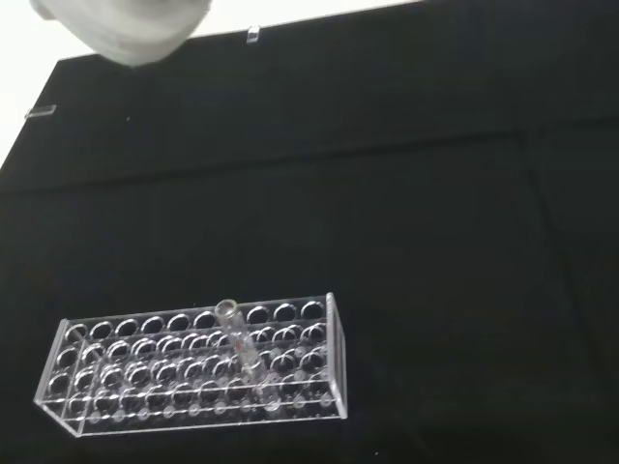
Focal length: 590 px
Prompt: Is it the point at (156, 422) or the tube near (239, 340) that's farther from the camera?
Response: the point at (156, 422)

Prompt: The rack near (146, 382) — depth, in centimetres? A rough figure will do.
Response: about 51 centimetres

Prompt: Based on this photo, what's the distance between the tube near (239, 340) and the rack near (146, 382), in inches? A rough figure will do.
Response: about 5 inches

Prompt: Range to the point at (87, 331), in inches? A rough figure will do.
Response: about 21 inches

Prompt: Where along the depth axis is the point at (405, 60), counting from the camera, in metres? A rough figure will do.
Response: about 0.84 metres

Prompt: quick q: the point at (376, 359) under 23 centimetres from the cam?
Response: no

